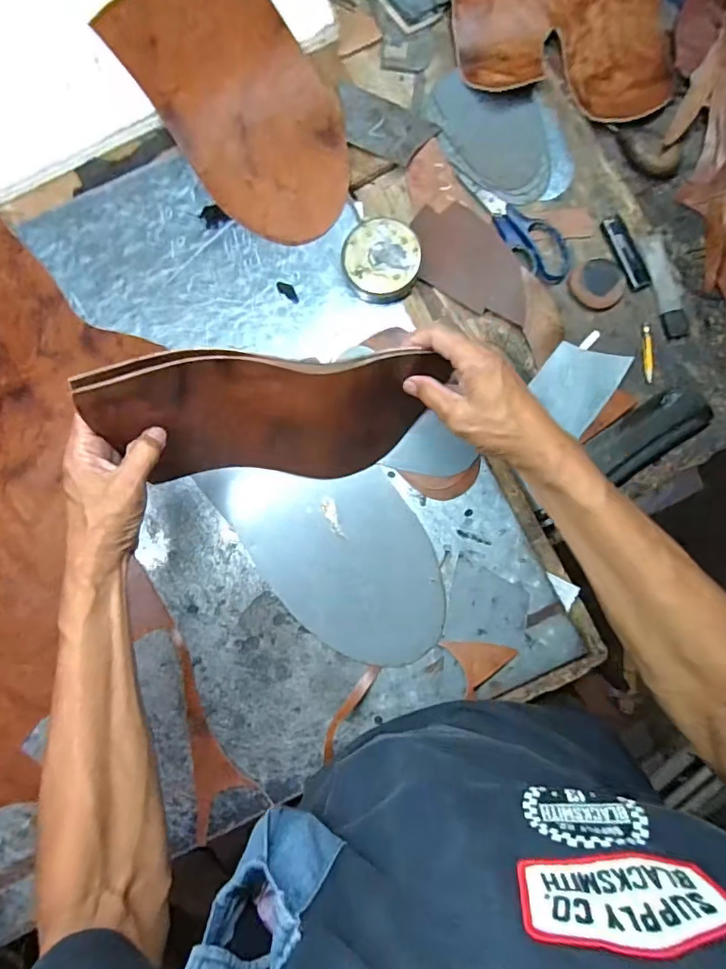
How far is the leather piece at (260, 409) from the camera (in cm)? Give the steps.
Opposite edges: (69, 387), (451, 375)
Physical size across the line of sight ≈ 33.1 cm
Size in pixels = √((451 − 69)² + (387 − 375)²) = 382 px
Focal length ≈ 510 px
Depth = focal length × physical size ÷ size in pixels = 510 × 33.1 ÷ 382 = 44.2 cm
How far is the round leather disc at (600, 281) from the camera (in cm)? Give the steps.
Opposite edges: (567, 284), (626, 284)
Physical size across the line of sight ≈ 6.2 cm
Size in pixels = 626 − 567 = 59 px
Depth = focal length × physical size ÷ size in pixels = 510 × 6.2 ÷ 59 = 53.6 cm
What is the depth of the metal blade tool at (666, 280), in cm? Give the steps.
Opposite edges: (651, 234), (680, 339)
Physical size across the line of sight ≈ 11.5 cm
Size in pixels = √((680 − 651)² + (339 − 234)²) = 109 px
Depth = focal length × physical size ÷ size in pixels = 510 × 11.5 ÷ 109 = 53.8 cm
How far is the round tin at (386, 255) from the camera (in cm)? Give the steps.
Opposite edges: (381, 217), (381, 304)
Physical size across the line of sight ≈ 8.7 cm
Size in pixels = 304 − 217 = 87 px
Depth = focal length × physical size ÷ size in pixels = 510 × 8.7 ÷ 87 = 51.0 cm
